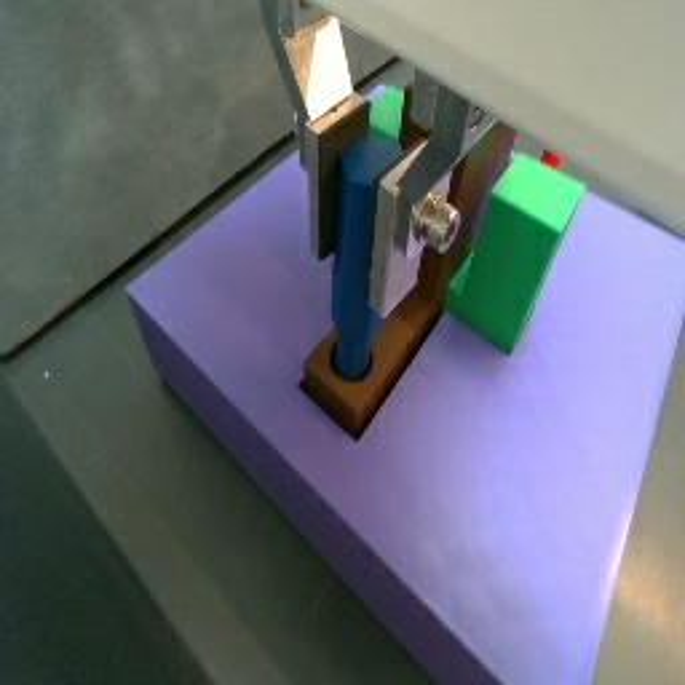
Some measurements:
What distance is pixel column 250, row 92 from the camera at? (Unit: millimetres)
approx. 357 mm
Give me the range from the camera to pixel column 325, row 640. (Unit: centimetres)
approx. 18.5 cm
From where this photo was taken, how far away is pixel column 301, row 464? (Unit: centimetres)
approx. 16.9 cm
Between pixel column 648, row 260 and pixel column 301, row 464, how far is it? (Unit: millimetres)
approx. 215 mm
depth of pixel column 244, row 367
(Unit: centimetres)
approx. 19.1 cm
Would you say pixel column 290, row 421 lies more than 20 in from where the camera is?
no
